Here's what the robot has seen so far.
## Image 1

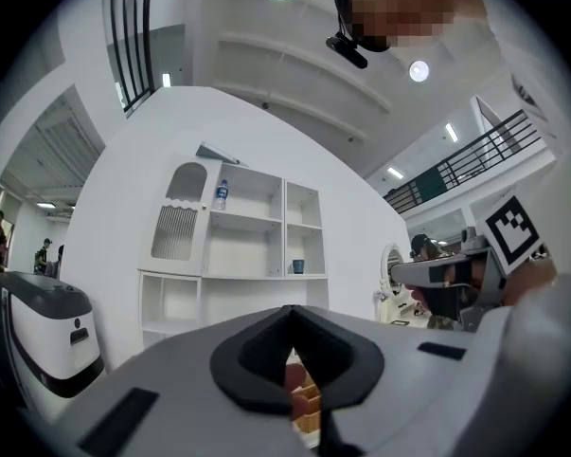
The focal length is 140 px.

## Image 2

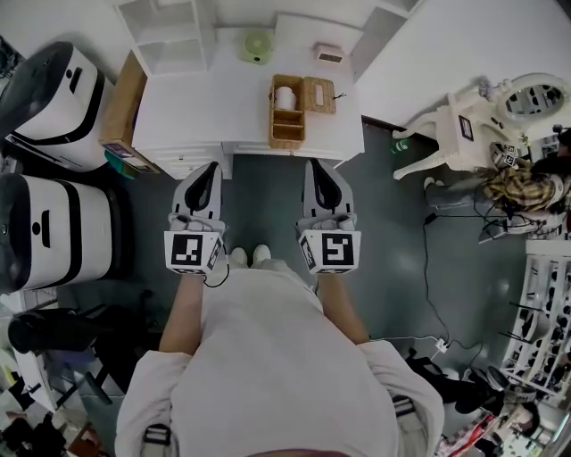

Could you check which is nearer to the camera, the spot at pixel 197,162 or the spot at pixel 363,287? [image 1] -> The spot at pixel 197,162.
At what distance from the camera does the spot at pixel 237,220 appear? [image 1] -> 2.6 ft.
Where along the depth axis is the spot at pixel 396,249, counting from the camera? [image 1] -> 4.9 ft.
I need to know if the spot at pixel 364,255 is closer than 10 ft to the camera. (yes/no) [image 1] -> Yes.
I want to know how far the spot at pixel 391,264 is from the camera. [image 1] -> 4.7 ft.
